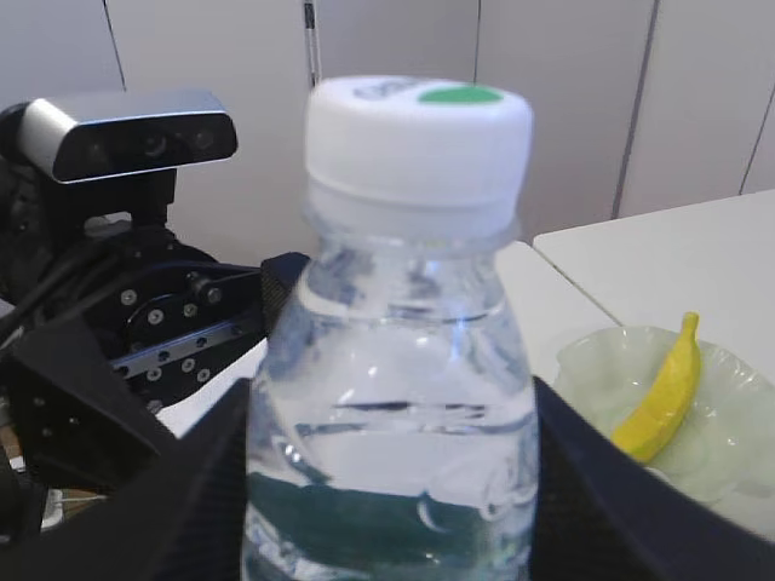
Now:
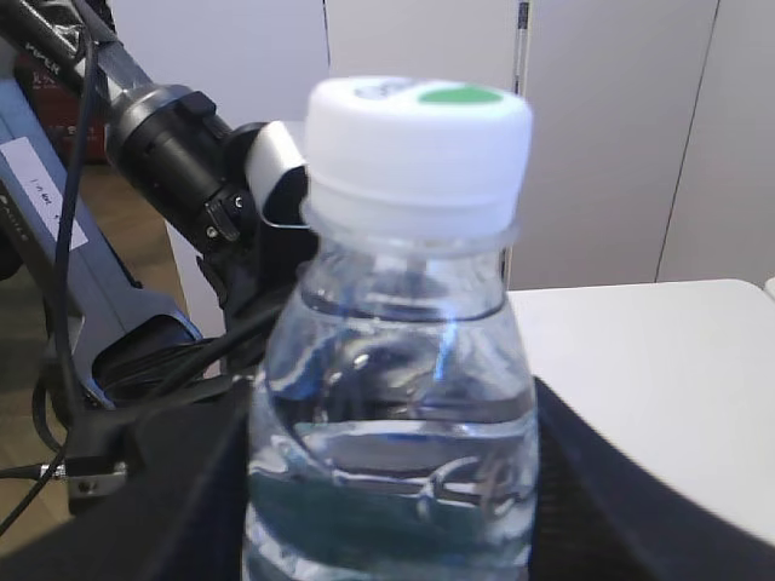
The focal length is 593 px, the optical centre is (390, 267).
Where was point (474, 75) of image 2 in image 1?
[271, 72]
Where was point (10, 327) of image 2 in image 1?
out of view
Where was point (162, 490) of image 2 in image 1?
on the gripper
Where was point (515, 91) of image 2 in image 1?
[313, 86]
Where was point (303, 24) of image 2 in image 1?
[81, 26]
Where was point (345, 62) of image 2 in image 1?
[134, 63]
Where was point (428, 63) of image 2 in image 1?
[223, 62]
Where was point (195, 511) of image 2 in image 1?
on the gripper
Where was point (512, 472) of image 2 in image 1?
moved
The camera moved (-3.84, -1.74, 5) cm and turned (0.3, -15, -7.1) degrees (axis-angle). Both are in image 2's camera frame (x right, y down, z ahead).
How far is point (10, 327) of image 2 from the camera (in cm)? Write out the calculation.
Match in image 1: out of view, so can't triangulate
Depth: about 205.2 cm
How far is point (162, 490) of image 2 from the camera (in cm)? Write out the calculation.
Match in image 1: it moves with the camera, so can't triangulate
Depth: about 7.8 cm
